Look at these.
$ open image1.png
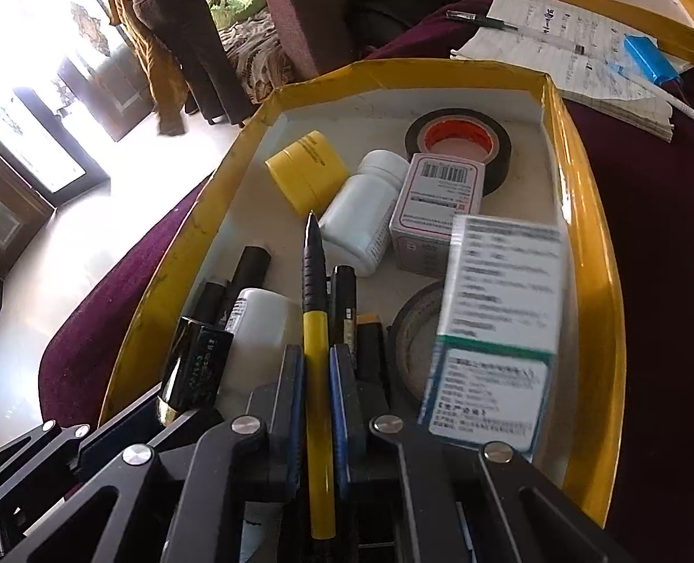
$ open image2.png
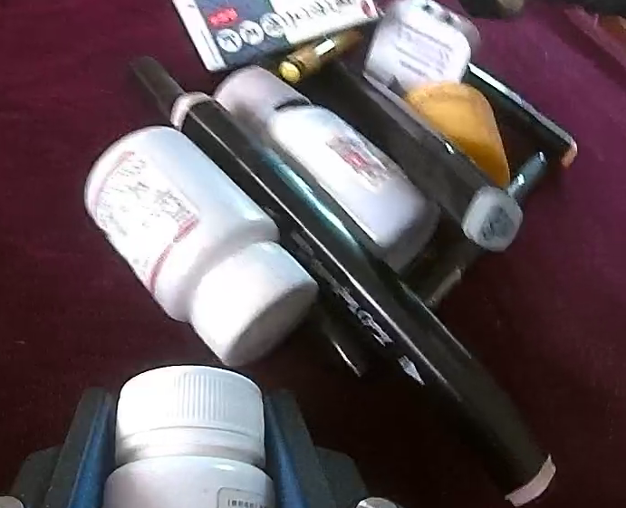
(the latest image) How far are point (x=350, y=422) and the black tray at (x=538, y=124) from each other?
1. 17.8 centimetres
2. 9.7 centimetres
1.

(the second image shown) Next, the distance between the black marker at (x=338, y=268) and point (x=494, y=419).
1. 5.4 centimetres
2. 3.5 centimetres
1.

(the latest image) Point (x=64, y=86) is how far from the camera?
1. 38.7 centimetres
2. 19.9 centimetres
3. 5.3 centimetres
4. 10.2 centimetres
2.

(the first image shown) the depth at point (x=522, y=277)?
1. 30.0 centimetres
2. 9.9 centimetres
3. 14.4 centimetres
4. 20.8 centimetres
2.

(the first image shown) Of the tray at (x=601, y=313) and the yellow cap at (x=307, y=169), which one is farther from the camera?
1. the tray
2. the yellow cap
2.

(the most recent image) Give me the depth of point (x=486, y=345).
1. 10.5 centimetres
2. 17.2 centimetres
2.

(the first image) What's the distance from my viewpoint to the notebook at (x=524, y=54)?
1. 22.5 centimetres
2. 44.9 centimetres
1.

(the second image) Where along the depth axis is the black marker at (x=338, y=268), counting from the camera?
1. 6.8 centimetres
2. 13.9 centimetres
2.

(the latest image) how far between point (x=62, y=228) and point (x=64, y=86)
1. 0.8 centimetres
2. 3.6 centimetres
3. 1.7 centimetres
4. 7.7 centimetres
4.

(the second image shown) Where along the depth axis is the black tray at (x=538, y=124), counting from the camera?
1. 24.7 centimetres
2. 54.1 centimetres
1.

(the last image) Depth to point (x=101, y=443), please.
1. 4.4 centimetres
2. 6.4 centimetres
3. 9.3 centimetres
3.

